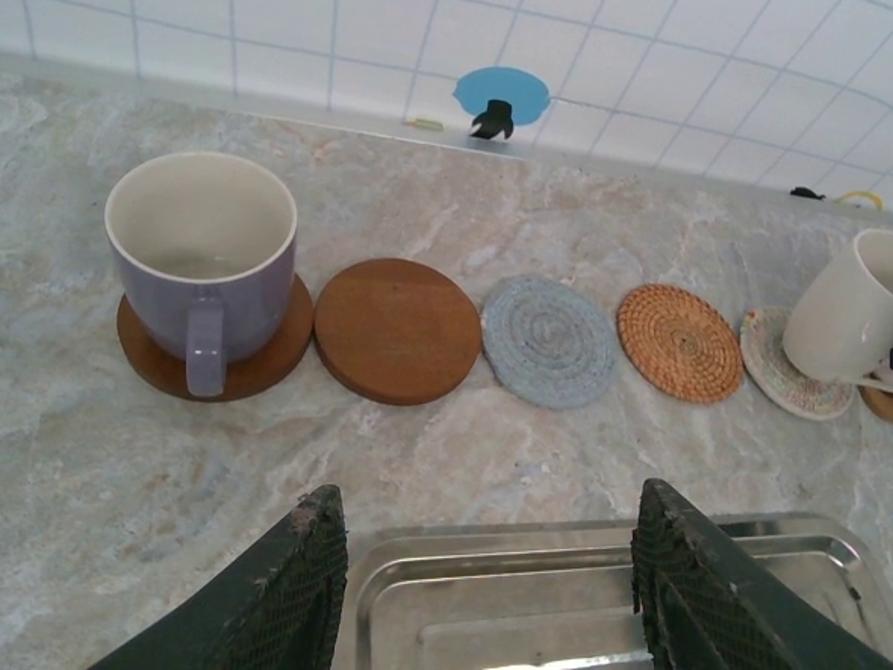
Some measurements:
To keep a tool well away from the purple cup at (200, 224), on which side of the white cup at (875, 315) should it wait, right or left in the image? right
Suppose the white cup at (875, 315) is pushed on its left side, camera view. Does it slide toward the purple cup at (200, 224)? no
